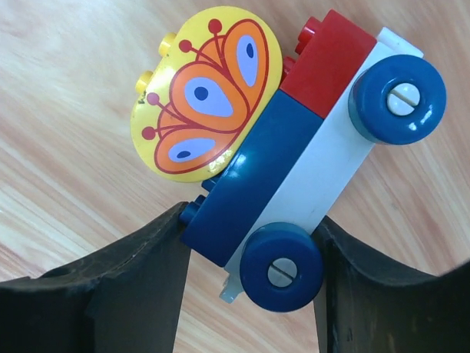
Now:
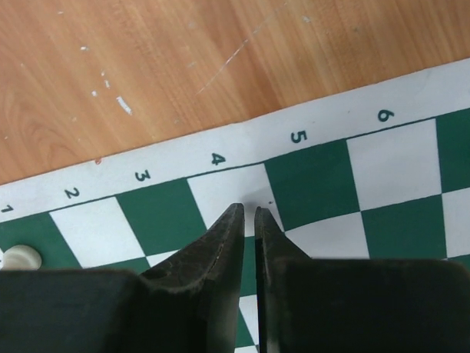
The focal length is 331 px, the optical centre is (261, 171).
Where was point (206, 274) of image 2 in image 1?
on the gripper
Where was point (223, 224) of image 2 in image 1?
on the gripper
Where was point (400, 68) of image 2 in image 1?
out of view
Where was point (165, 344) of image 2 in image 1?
on the gripper
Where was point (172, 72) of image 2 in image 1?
out of view
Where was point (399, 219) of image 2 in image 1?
out of view
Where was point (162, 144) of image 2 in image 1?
out of view
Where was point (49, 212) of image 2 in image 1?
out of view
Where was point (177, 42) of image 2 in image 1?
out of view
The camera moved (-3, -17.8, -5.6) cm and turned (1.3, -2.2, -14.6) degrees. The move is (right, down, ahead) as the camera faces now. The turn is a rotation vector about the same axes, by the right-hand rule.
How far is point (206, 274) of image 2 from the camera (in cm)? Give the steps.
In image 1: it moves with the camera, so can't triangulate
Estimated depth ≈ 7.3 cm
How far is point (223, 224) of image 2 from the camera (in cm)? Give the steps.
In image 1: it moves with the camera, so can't triangulate
Estimated depth ≈ 11.4 cm
